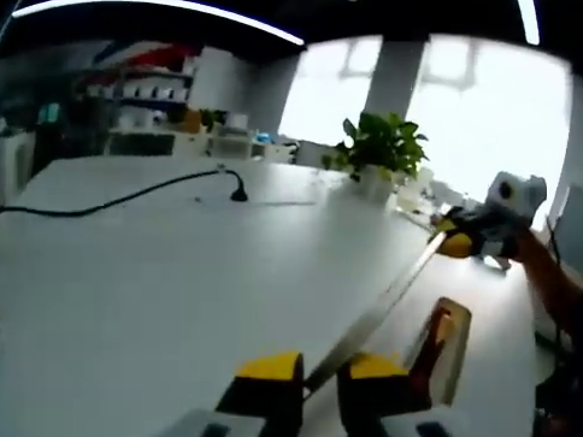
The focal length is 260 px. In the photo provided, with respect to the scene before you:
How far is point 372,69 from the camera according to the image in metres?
2.886

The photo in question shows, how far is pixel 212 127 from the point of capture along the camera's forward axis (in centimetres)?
296.4

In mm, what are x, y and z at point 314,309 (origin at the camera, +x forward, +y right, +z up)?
(243, 23, -92)

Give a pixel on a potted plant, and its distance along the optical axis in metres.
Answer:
(378, 148), 0.977 metres

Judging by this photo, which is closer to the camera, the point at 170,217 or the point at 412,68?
the point at 170,217

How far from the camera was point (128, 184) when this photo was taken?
500 mm

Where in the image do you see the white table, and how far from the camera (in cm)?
(147,281), 22.4 cm

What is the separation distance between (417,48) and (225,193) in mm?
3197

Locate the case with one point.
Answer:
[458, 347]

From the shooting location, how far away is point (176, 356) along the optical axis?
0.495ft

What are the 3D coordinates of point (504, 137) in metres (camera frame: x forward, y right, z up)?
(1.690, 1.982, 0.852)

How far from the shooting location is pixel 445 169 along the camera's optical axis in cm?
224.0

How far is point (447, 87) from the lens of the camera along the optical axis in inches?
83.88

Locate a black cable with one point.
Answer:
[111,205]

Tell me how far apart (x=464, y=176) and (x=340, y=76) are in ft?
7.724

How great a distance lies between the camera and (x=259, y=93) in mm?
4923

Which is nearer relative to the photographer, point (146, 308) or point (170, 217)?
point (146, 308)

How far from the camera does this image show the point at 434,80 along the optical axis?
7.376ft

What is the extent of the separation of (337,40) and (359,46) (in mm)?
542

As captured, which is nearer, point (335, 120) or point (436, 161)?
point (436, 161)

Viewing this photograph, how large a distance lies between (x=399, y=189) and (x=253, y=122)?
4681 mm
